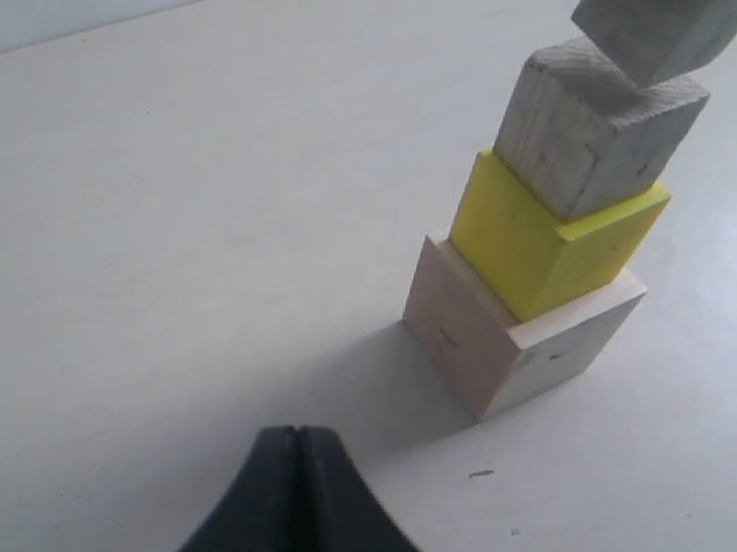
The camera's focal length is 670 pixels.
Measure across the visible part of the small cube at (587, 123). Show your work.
Real size: about 7.0 cm
Endpoints: (520, 79), (661, 172)
Size in pixels = sqrt((661 - 520)^2 + (172 - 79)^2) = 169 px
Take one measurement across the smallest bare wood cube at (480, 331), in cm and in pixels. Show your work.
Real size: about 10.8 cm
Endpoints: (405, 317), (599, 353)
Size in pixels = sqrt((599 - 405)^2 + (353 - 317)^2) = 197 px
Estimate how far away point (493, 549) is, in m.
0.340
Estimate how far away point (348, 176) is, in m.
0.492
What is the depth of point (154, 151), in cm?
50.0
